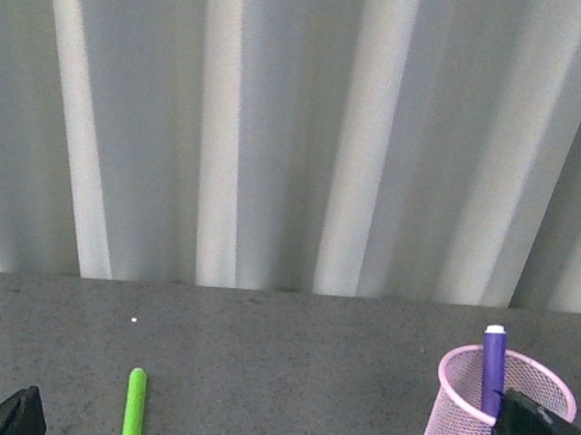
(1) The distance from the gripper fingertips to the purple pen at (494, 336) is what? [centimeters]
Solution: 36.8 centimeters
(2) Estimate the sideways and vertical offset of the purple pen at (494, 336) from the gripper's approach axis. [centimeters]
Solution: 20.0 centimeters to the right and 16.2 centimeters down
